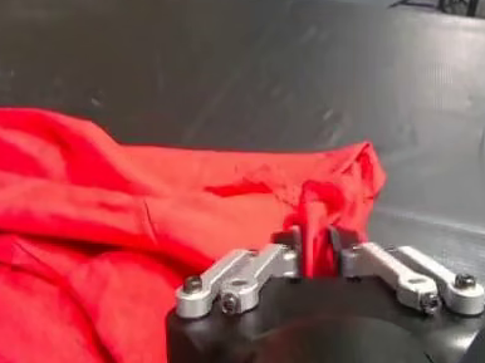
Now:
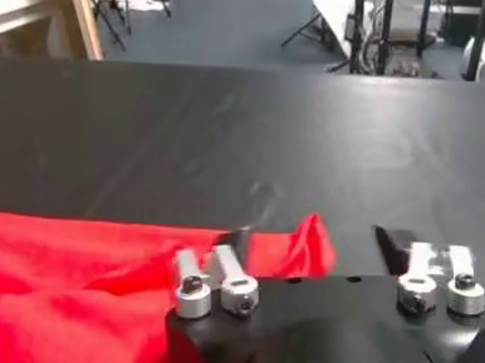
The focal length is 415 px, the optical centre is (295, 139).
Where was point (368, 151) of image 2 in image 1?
[432, 92]
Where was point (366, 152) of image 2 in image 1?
[429, 93]
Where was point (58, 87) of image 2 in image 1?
[167, 9]
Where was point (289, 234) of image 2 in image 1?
[351, 156]
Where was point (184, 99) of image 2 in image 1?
[272, 28]
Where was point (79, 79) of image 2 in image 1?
[184, 3]
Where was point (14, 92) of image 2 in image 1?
[133, 12]
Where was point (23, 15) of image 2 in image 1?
out of view
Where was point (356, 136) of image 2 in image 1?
[423, 76]
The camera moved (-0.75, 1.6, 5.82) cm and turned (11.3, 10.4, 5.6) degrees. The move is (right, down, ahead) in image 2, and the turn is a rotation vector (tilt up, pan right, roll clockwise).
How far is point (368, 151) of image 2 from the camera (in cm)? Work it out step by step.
In image 1: (432, 92)
Lens distortion: small
Corrected for the turn = (432, 92) rotated by (-11.3, -10.4, -5.6) degrees = (351, 165)
Parallax in x = 351 - 368 = -17 px
Pixels from centre = 351 - 295 = 56 px
Depth = (focal length * move right - pixels from centre * move ahead) / parallax = (415 * (-0.75) - 56 * 5.82) / (-17) = (-311.25 - 325.92) / (-17) = -637.17 / (-17) = 37.5 cm
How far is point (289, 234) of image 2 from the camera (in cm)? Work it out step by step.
In image 1: (351, 156)
Lens distortion: small
Corrected for the turn = (351, 156) rotated by (-11.3, -10.4, -5.6) degrees = (281, 237)
Parallax in x = 281 - 289 = -8 px, too small to triangulate
Depth: about 27.4 cm
